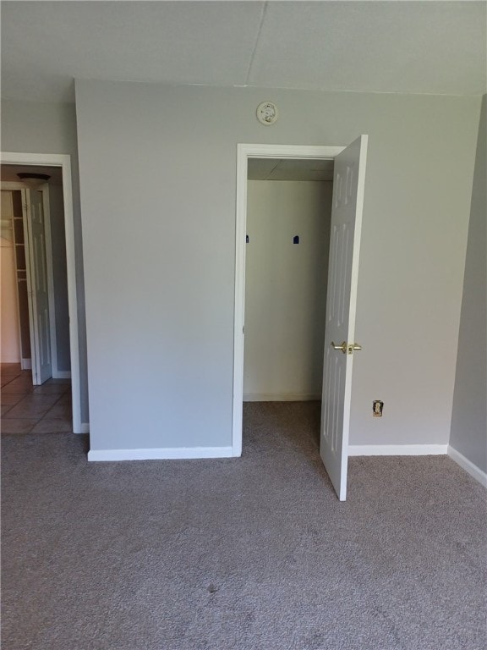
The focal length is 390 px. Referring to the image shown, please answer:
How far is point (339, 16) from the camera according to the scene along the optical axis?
1.73m

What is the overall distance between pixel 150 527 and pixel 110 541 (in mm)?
212

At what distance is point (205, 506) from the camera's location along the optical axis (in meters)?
2.36

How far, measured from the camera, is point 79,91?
8.08ft

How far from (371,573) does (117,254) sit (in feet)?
7.61

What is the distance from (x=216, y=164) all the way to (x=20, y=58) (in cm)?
120

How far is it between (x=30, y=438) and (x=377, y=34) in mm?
3525

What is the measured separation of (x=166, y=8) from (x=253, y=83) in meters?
0.88

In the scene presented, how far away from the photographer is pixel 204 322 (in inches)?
109

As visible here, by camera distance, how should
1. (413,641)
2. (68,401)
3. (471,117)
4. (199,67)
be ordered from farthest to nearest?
(68,401) > (471,117) > (199,67) > (413,641)

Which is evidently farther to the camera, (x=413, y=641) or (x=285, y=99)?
(x=285, y=99)

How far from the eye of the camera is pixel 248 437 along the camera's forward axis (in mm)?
3262

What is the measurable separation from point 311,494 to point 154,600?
1.13m

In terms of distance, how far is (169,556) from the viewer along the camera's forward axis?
1.96 m

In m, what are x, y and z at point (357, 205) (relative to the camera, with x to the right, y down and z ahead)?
(0.63, -0.66, 2.18)

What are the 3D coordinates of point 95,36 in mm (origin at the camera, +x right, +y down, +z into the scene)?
(-729, -1414, 1940)

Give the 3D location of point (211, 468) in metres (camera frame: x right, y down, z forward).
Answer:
(-0.22, 1.01, 2.78)

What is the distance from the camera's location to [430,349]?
2.91m

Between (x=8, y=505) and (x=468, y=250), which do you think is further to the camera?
(x=468, y=250)

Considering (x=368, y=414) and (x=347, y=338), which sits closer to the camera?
(x=347, y=338)

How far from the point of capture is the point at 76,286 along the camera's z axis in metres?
3.03

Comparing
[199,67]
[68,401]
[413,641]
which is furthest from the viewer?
[68,401]

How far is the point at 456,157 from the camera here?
268cm
